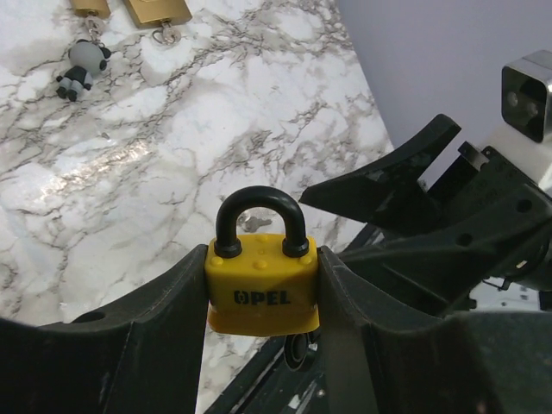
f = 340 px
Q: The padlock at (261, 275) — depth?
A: 12.3 cm.
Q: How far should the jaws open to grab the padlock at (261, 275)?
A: 4.2 cm.
